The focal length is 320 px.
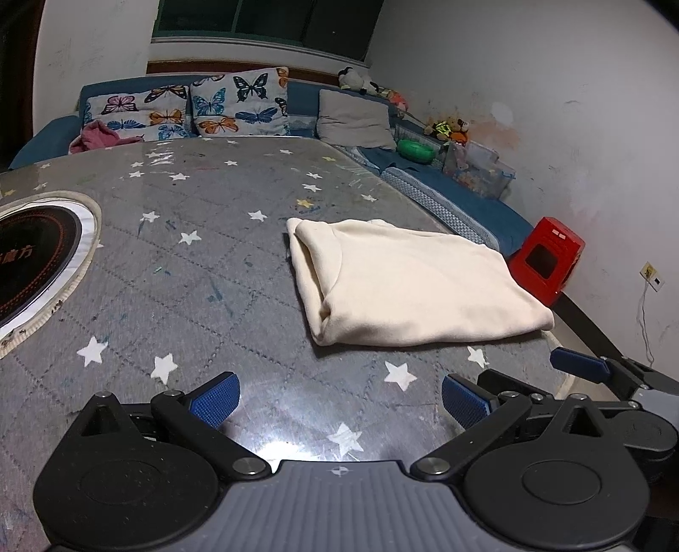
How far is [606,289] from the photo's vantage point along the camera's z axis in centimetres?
137.5

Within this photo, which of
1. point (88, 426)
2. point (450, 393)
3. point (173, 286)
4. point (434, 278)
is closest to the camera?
point (88, 426)

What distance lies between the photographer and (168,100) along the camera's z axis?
125.4 centimetres

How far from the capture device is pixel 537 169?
1.587 metres

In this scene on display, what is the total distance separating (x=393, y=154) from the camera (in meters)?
1.924

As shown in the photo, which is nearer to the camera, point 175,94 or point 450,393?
point 450,393

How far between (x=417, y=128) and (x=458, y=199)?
910mm

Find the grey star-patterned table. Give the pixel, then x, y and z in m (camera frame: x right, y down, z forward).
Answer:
(204, 263), at (-0.121, -0.032, 0.259)

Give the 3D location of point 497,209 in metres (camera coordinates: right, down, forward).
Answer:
(0.940, -0.545, 1.680)

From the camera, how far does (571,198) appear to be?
1.450 metres

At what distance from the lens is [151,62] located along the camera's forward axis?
4.286 feet

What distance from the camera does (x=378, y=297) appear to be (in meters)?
0.242

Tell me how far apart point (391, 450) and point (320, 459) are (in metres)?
0.045

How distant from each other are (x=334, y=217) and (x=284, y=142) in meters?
0.330

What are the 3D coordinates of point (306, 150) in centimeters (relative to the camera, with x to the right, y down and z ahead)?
(-7.0, -29.6, 57.7)

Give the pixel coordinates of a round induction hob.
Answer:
(30, 263)

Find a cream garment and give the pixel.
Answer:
[408, 280]

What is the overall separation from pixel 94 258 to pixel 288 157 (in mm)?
389

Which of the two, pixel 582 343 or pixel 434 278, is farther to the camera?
pixel 582 343

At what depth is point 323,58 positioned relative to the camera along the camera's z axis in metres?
2.108
